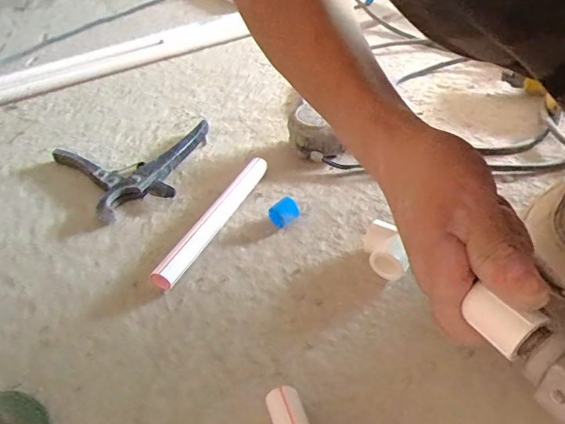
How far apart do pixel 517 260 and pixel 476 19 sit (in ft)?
0.392

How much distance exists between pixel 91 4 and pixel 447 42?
1043 millimetres

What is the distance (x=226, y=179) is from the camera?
0.488 m

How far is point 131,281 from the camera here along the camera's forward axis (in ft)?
1.247

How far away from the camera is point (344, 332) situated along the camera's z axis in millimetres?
334

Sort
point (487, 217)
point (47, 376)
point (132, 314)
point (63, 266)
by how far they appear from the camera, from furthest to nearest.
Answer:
point (63, 266), point (132, 314), point (47, 376), point (487, 217)

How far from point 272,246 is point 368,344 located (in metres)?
0.129

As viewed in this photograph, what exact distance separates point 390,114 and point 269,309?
0.173 metres

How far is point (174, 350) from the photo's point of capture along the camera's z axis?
329 millimetres

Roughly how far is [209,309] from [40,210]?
23.6 cm

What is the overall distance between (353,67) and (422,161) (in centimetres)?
8.6

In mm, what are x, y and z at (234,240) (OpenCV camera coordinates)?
(-45, 27, 421)

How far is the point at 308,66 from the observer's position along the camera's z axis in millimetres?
311

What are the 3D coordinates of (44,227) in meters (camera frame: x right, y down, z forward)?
(-0.237, 0.015, 0.448)

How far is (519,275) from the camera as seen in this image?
227 millimetres

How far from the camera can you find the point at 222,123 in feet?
1.953

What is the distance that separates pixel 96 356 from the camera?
1.072ft

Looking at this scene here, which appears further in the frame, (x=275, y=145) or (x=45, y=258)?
(x=275, y=145)

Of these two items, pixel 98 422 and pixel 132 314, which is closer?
pixel 98 422

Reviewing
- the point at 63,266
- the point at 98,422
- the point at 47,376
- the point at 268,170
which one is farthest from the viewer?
the point at 268,170

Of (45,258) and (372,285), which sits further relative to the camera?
(45,258)

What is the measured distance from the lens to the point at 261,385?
0.305 meters

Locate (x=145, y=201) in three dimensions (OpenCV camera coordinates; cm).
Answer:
(-14.1, -1.1, 46.6)
